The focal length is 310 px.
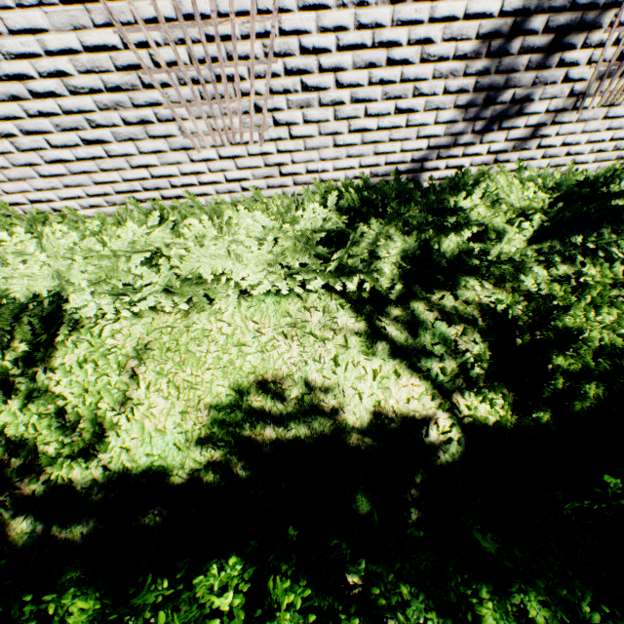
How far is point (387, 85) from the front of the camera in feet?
8.04

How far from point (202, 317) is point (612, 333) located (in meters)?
4.29

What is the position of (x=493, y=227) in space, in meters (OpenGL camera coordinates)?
(1.86, 0.86, -3.20)

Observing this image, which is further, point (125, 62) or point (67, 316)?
point (67, 316)

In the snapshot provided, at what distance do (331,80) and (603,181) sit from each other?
2.88 metres

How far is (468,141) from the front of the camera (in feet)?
9.67

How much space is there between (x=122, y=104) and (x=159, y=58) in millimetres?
470

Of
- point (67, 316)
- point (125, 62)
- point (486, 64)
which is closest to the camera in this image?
point (125, 62)

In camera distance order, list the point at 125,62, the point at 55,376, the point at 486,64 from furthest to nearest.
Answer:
the point at 55,376 > the point at 486,64 > the point at 125,62

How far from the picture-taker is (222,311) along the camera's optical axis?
331 cm

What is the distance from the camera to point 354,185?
3186mm

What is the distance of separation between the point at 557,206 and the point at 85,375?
4656 millimetres

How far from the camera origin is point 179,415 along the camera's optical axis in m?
3.11

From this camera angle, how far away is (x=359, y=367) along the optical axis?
3.14m

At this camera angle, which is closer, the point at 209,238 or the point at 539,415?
the point at 209,238

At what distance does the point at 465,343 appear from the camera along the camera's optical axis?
3055mm

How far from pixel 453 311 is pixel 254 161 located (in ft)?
8.00

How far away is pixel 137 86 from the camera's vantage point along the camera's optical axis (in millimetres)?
2238

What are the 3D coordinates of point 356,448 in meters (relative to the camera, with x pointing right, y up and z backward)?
(0.42, -1.28, -2.94)

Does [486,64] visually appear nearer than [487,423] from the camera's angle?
Yes

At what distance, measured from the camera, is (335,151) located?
2852 mm

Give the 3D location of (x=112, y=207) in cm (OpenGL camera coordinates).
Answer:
(-193, 102, -302)

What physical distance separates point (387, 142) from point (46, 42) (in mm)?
2536
